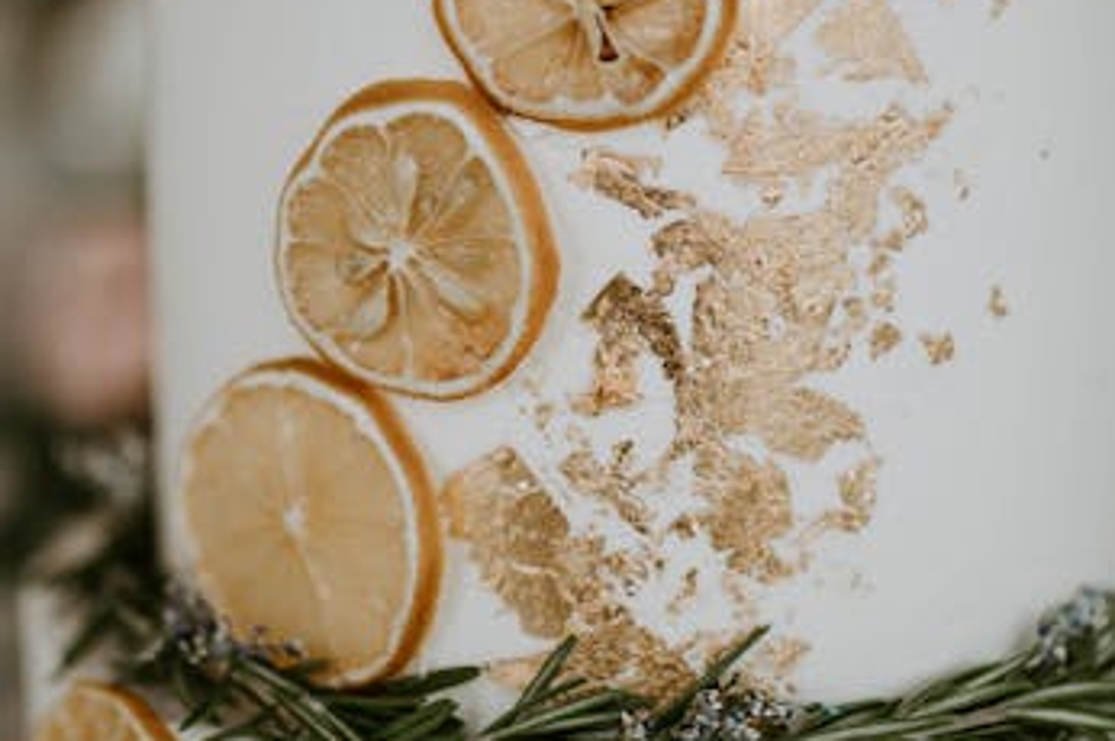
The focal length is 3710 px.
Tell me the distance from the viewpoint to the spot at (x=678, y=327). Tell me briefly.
Roughly 553 mm from the viewpoint.
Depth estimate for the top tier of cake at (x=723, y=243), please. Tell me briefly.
Looks like 551 mm.
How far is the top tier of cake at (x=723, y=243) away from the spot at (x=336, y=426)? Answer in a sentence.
I get 66 mm.
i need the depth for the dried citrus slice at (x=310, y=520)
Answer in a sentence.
I'd say 573 mm.
